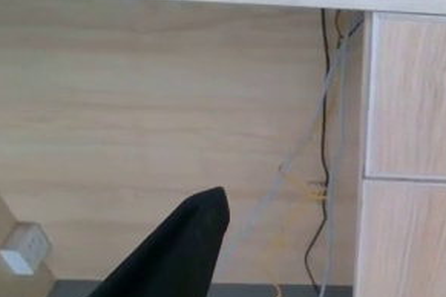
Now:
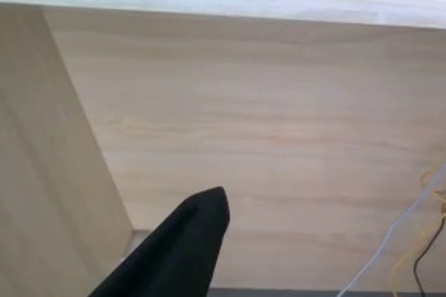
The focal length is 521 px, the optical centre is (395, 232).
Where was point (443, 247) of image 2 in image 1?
[331, 239]
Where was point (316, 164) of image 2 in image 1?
[185, 154]
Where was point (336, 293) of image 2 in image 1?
[233, 285]
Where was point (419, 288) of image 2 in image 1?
[310, 280]
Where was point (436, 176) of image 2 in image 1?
[302, 166]
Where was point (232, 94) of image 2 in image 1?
[83, 82]
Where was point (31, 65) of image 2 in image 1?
out of view
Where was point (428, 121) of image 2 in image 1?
[287, 110]
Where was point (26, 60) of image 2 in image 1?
out of view
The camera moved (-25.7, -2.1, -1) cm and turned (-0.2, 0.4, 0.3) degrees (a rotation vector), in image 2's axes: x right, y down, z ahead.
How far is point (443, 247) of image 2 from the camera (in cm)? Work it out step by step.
In image 1: (331, 239)
Lens distortion: small
Without the rotation = (331, 239) rotated by (0.2, -0.4, -0.3) degrees = (327, 238)
Shift in x = 327 − 443 = -116 px
Pixels from centre = 327 − 395 = -68 px
Depth = (focal length × move right − pixels from centre × move ahead) / shift = (521 × (-25.7) − (-68) × (-1)) / (-116) = (-13389.7 − 68) / (-116) = -13457.7 / (-116) = 116.0 cm
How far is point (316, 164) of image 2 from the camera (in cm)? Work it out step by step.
In image 1: (185, 154)
Lens distortion: small
Without the rotation = (185, 154) rotated by (0.2, -0.4, -0.3) degrees = (180, 153)
Shift in x = 180 − 316 = -136 px
Pixels from centre = 180 − 395 = -215 px
Depth = (focal length × move right − pixels from centre × move ahead) / shift = (521 × (-25.7) − (-215) × (-1)) / (-136) = (-13389.7 − 215) / (-136) = -13604.7 / (-136) = 100.0 cm
